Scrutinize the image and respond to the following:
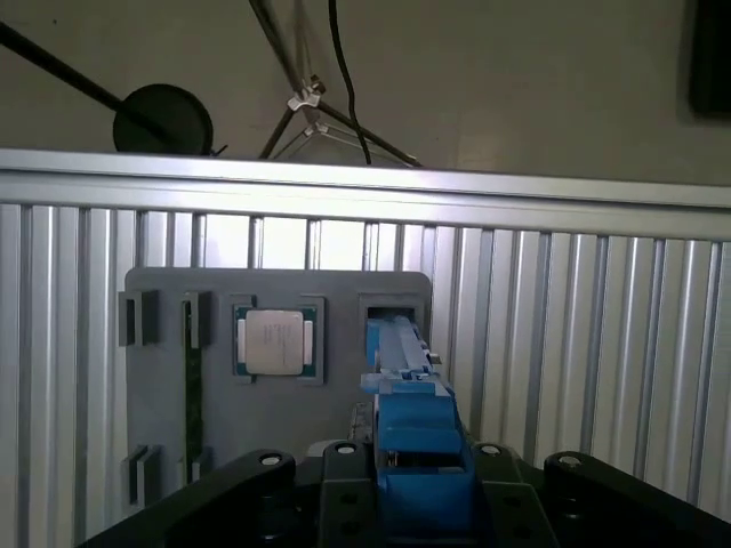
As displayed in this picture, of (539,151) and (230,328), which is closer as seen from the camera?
(230,328)

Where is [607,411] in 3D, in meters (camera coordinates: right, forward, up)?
(0.173, 0.320, -0.094)

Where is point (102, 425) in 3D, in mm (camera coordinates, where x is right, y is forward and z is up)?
(-182, 310, -100)

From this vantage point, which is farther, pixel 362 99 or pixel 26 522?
pixel 362 99

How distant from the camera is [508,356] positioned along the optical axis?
318 millimetres

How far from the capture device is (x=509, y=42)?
3.655 feet

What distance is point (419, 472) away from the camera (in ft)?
0.34

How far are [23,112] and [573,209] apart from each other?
1.31 metres

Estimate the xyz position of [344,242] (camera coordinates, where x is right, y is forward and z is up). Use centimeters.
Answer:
(-1.4, 31.3, 2.6)

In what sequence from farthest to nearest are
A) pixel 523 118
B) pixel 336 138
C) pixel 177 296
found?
pixel 523 118
pixel 336 138
pixel 177 296

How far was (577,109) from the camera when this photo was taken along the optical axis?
1120 millimetres

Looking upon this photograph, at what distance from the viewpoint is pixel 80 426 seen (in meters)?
0.31

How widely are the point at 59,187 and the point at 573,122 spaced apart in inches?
44.95

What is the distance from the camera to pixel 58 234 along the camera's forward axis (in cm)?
30.9

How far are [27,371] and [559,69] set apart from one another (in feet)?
4.04

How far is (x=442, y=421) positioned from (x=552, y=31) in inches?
50.23

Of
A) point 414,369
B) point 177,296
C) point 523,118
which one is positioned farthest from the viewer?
point 523,118

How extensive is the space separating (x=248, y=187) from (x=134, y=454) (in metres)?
0.19

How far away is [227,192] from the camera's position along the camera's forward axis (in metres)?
0.31

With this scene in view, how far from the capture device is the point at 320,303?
0.983 ft

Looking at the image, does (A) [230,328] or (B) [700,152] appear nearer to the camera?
(A) [230,328]

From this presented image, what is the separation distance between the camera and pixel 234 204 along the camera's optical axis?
12.17 inches

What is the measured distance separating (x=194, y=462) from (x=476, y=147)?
1013 millimetres
